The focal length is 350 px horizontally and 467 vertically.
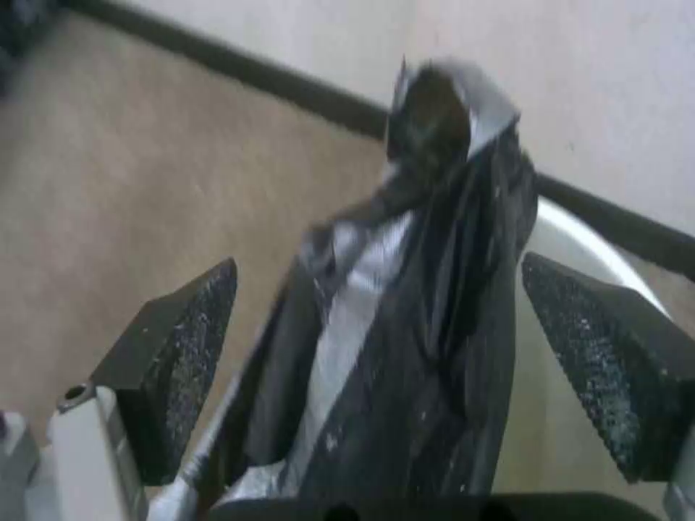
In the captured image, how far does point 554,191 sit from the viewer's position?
1.641ft

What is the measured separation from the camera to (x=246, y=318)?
0.475 m

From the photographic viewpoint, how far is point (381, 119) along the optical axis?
52.8 centimetres

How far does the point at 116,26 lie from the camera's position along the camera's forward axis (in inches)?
23.54

